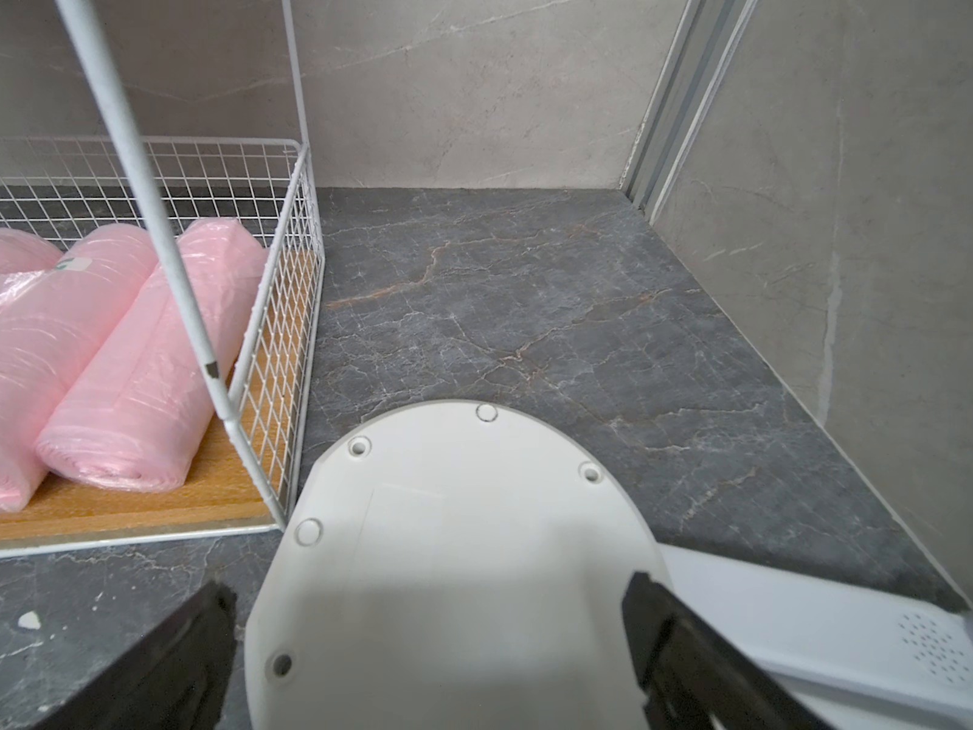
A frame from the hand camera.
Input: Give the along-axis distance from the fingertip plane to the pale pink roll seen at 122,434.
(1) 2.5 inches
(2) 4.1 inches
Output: 1
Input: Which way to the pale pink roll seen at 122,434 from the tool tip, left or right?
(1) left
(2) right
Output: 1
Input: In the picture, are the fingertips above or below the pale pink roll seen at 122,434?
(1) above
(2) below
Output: 2
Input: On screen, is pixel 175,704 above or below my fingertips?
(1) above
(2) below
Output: 2
